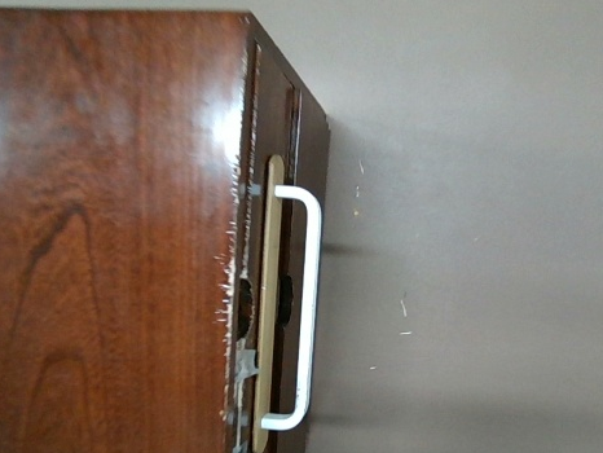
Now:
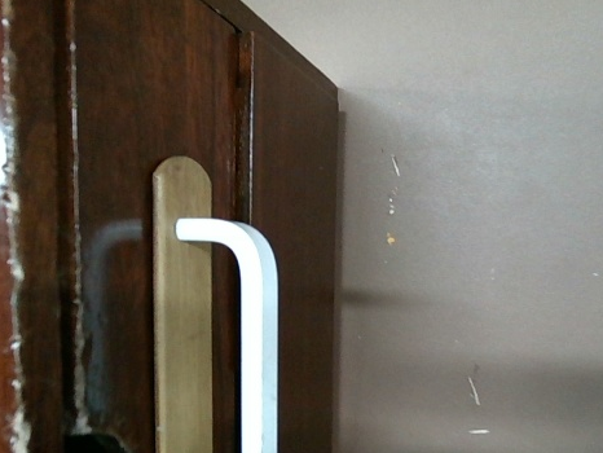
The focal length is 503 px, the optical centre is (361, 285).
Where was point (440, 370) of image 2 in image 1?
[383, 296]
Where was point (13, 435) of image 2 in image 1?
[226, 270]
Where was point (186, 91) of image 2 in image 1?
[278, 122]
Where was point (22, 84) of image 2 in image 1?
[242, 123]
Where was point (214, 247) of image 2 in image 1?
[283, 203]
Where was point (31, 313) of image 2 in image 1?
[236, 219]
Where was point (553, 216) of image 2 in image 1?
[453, 204]
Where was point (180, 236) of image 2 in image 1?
[276, 194]
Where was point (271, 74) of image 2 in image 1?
[305, 110]
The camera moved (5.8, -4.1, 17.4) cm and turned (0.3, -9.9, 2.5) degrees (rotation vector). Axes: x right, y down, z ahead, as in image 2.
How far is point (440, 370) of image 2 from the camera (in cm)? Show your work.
In image 1: (383, 296)
Lens distortion: small
Without the rotation = (383, 296) rotated by (-0.3, 9.9, -2.5) degrees = (472, 296)
Parallax in y = 296 - 370 = -74 px
Pixels from centre = 296 - 285 = 11 px
Depth = (focal length * move down - pixels from centre * move ahead) / parallax = (503 * (-4.1) - 11 * 17.4) / (-74) = (-2062.3 - 191.4) / (-74) = -2253.7 / (-74) = 30.5 cm
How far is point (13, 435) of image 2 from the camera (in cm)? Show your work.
In image 1: (226, 270)
Lens distortion: small
Without the rotation = (226, 270) rotated by (-0.3, 9.9, -2.5) degrees = (315, 277)
Parallax in x = 315 - 13 = 302 px
Pixels from centre = 315 - 361 = -46 px
Depth = (focal length * move right - pixels from centre * move ahead) / parallax = (503 * 5.8 - (-46) * 17.4) / 302 = (2917.4 - (-800.4)) / 302 = 3717.8 / 302 = 12.3 cm
